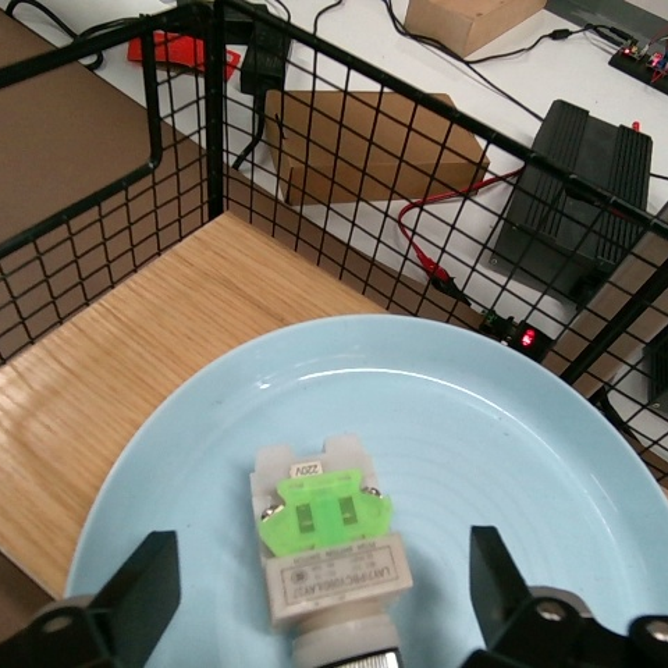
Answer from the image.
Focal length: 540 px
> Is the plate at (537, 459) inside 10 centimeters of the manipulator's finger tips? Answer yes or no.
yes
